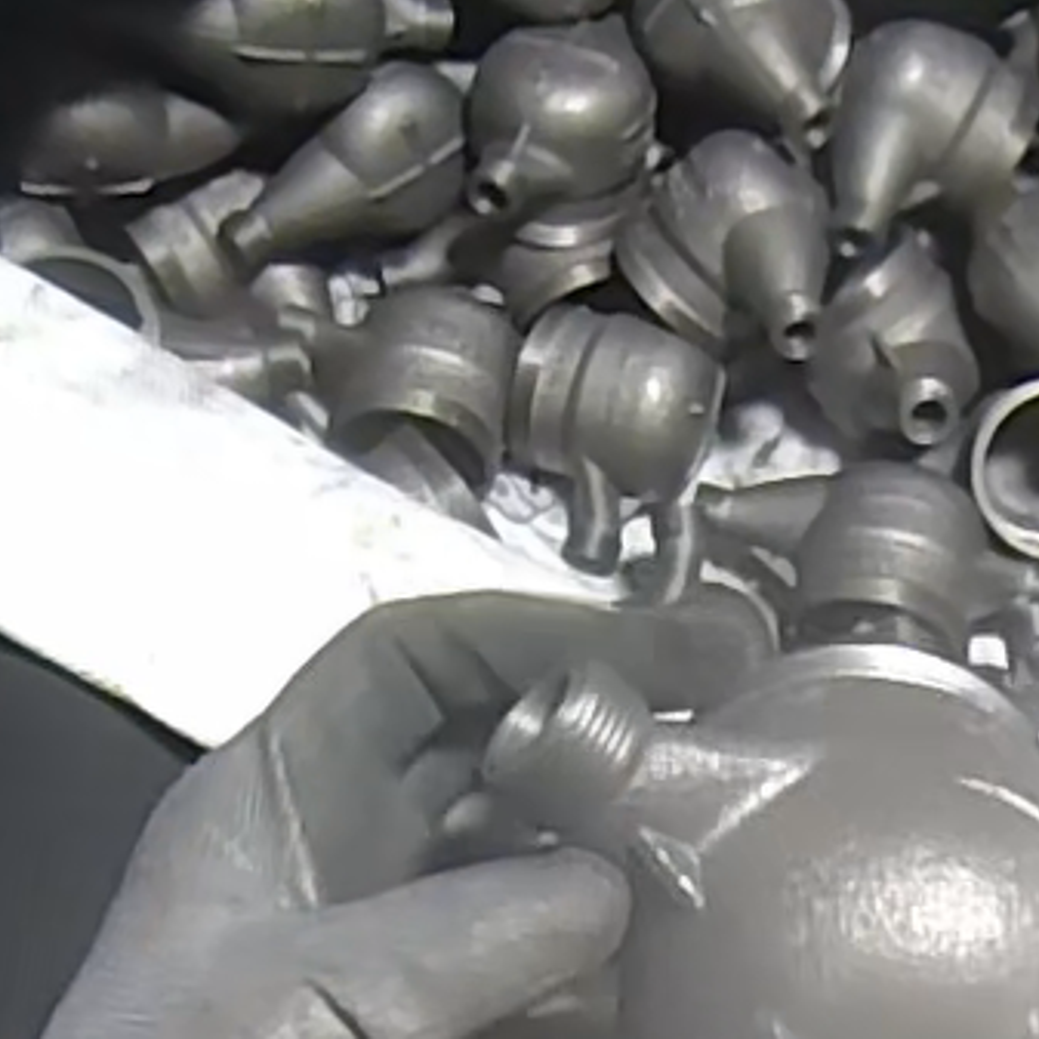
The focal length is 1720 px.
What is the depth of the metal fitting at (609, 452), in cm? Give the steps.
Endpoints: (648, 321), (650, 603)
True span ≈ 12.7 cm
Span in the image = √((650 - 648)² + (603 - 321)²) = 282 px
Distance from the camera = focal length · true span / span in the image = 1720 · 12.7 / 282 = 77.5 cm
